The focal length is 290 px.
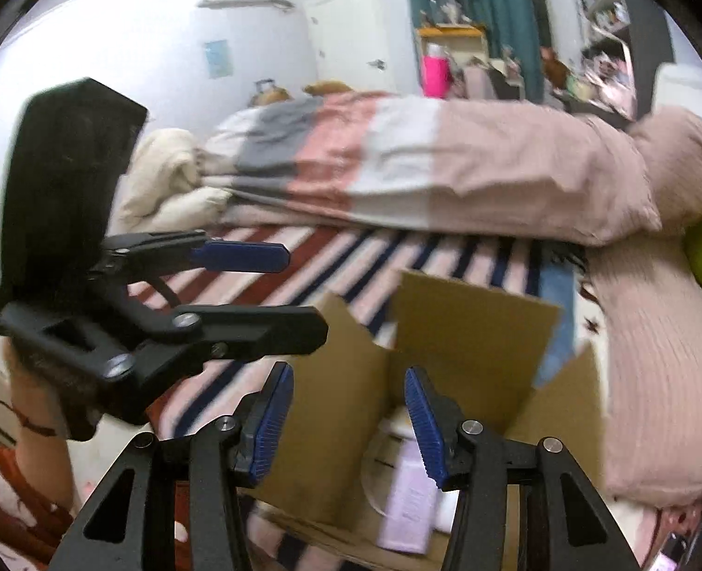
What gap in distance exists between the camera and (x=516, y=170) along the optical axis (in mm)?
393

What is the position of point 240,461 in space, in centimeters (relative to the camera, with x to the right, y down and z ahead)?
(-3.0, 4.8, 6.3)

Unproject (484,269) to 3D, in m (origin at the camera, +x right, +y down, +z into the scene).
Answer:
(0.230, -0.029, 0.457)

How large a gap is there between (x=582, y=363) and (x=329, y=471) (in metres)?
0.196

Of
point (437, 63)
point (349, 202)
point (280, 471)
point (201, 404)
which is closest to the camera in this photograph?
point (280, 471)

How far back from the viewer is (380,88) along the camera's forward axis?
259.1 cm

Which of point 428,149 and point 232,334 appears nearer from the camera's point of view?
point 232,334

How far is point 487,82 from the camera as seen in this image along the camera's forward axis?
134.6cm

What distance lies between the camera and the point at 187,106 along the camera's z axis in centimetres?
178.4

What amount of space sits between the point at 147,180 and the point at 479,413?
0.928 m

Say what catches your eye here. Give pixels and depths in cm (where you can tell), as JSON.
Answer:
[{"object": "pink pillow", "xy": [662, 353]}, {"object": "lilac box", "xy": [411, 502], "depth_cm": 17.9}]

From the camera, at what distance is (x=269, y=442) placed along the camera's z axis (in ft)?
0.261

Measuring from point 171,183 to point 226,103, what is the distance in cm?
202.4

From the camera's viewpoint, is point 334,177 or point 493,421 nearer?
point 493,421

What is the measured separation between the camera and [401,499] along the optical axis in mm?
182

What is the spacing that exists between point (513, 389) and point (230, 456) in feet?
0.703

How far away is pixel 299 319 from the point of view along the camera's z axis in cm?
10.9

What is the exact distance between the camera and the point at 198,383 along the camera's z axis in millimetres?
351
